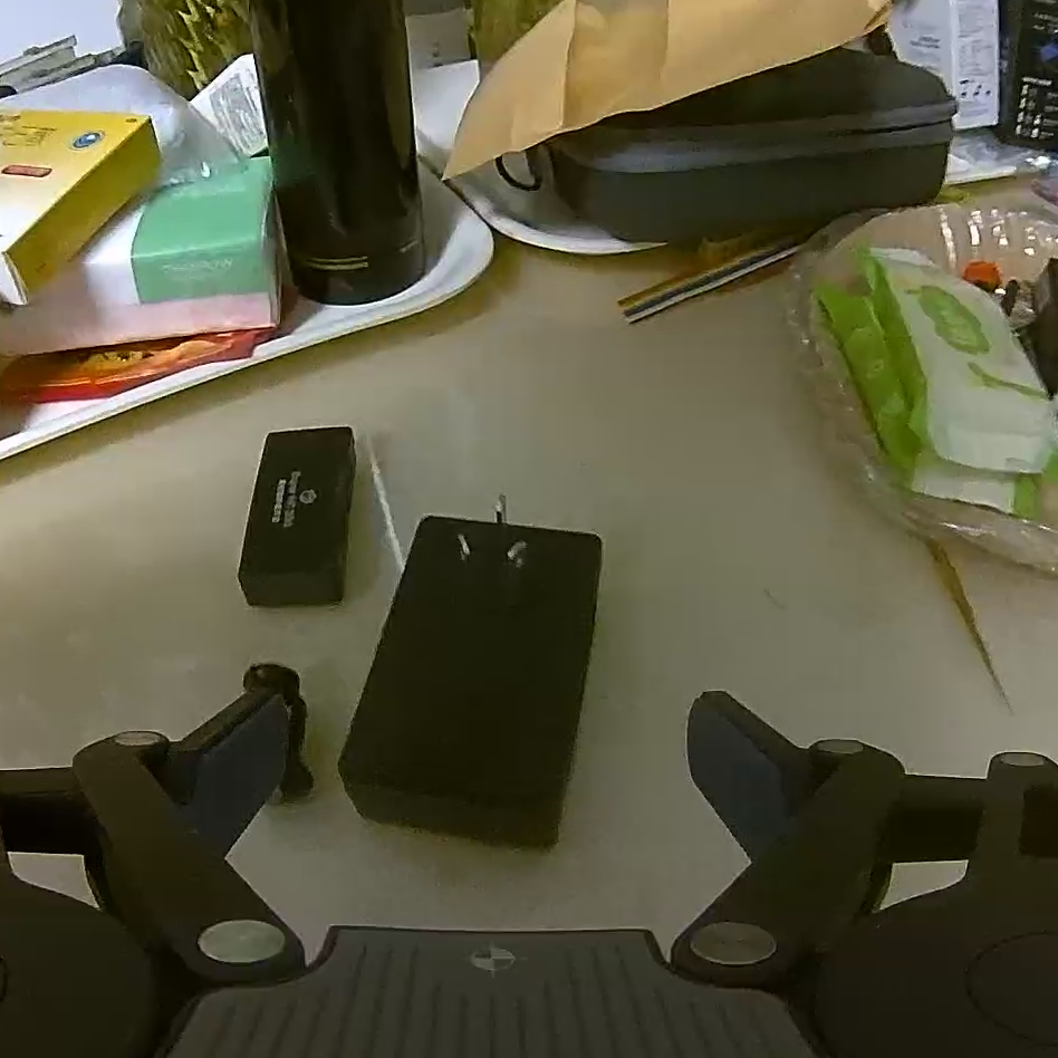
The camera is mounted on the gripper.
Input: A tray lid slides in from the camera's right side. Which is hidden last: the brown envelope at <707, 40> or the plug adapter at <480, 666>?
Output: the plug adapter
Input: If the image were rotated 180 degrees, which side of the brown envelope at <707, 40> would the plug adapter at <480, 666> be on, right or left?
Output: right
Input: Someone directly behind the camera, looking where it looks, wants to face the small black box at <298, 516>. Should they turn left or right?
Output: left
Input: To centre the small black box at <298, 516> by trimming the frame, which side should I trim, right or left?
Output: right
